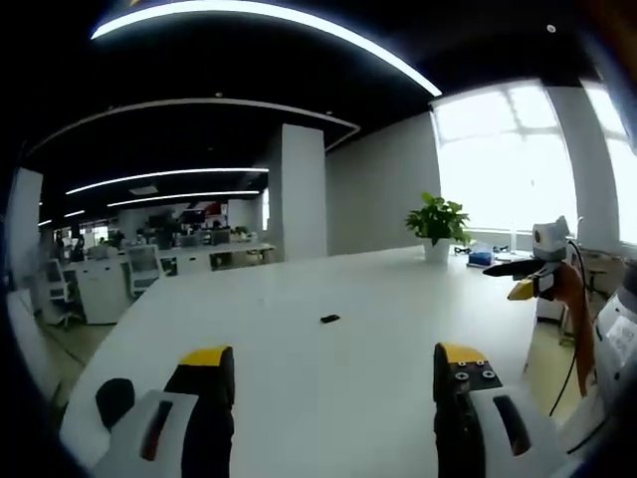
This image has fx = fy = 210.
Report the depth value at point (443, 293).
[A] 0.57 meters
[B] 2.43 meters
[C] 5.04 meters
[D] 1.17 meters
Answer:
[A] 0.57 meters
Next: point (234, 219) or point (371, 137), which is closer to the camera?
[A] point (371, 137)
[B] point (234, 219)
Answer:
[A] point (371, 137)
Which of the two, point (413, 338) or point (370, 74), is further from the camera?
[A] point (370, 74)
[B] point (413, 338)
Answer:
[A] point (370, 74)
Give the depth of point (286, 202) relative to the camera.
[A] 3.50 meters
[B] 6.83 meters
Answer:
[A] 3.50 meters
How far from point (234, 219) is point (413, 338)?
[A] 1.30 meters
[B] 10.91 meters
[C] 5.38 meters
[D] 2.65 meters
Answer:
[C] 5.38 meters
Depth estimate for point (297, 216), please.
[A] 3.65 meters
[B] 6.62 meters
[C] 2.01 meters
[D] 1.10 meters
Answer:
[A] 3.65 meters
